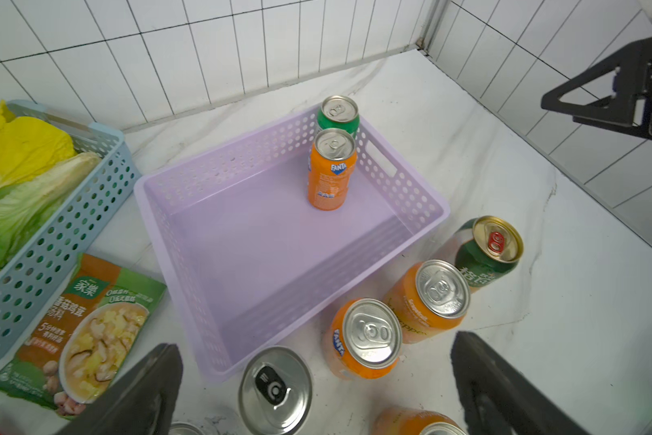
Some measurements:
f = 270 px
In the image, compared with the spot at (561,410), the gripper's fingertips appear higher.
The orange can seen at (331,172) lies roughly 0.274 m from the fingertips.
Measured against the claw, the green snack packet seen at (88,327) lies left.
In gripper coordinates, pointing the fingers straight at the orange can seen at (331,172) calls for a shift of 0.041 m to the right and 0.044 m down.
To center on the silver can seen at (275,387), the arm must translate left.
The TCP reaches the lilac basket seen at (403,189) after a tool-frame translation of 0.150 m to the right, 0.082 m down and 0.299 m forward.
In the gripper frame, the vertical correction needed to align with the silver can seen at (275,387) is 0.111 m down.
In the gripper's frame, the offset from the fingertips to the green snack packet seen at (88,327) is 0.252 m to the left, 0.186 m down and 0.160 m forward.
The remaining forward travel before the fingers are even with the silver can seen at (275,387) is 0.053 m.
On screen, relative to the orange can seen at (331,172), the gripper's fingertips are lower.
